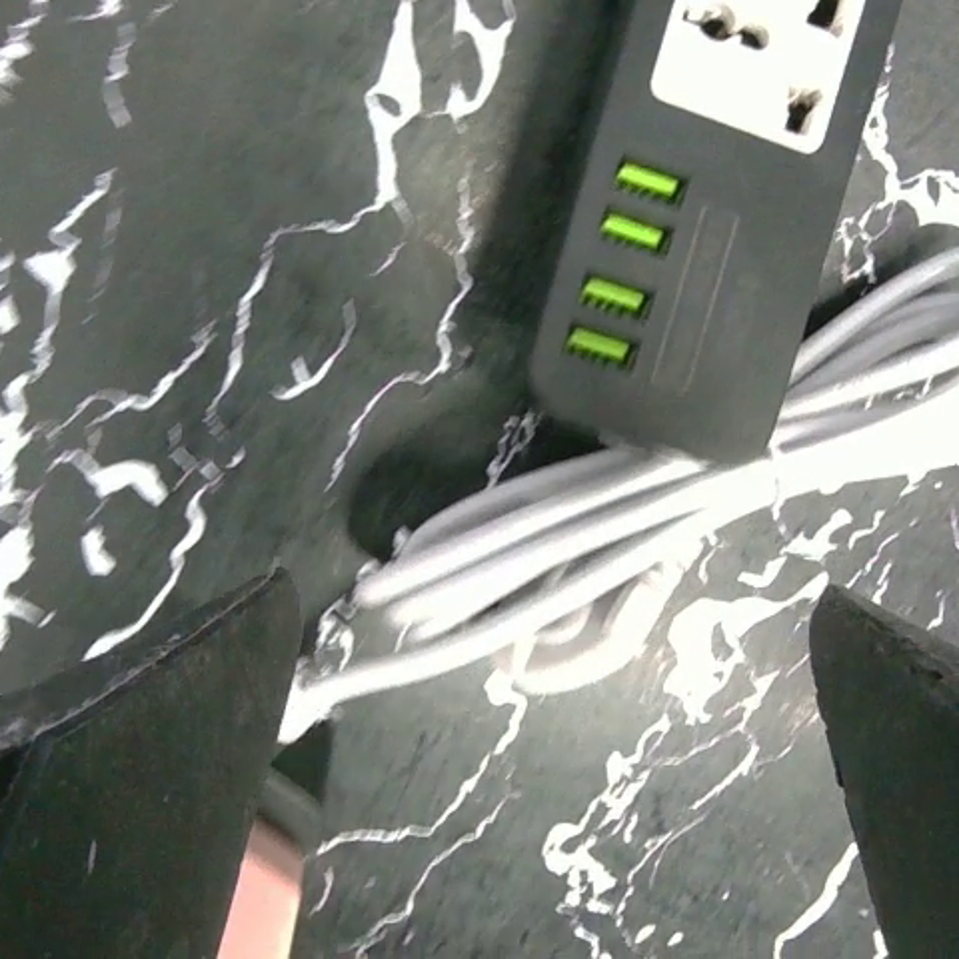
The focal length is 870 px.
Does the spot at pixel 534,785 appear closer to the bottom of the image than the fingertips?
yes
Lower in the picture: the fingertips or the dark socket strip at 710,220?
the fingertips
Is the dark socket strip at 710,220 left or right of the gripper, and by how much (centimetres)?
3.0 right
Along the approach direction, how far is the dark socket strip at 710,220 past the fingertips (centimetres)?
5.8
